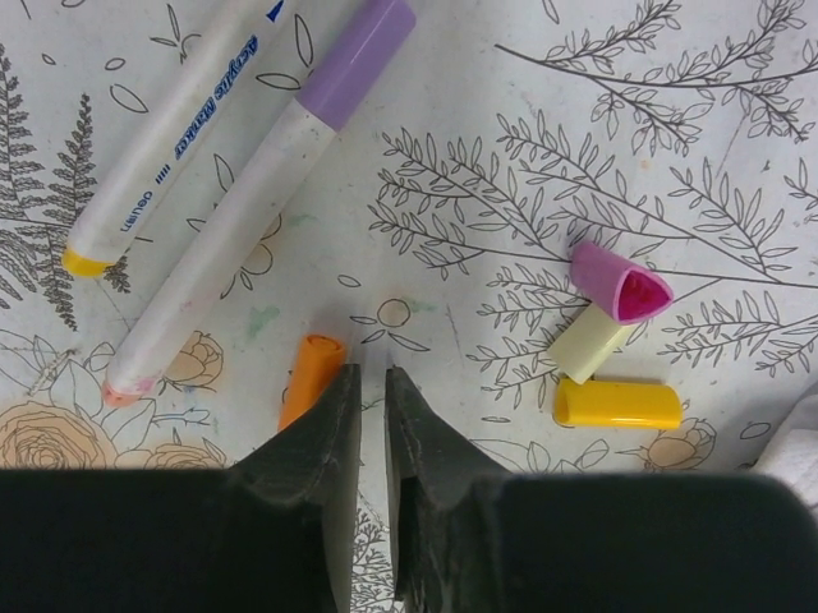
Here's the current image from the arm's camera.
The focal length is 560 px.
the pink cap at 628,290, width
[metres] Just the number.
0.012
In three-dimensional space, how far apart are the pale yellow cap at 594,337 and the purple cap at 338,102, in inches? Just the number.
3.3
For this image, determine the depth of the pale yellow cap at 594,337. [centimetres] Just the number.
13.8
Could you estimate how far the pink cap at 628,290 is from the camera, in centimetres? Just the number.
12.0
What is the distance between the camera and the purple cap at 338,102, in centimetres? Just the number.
12.2
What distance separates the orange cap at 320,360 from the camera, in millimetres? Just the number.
146
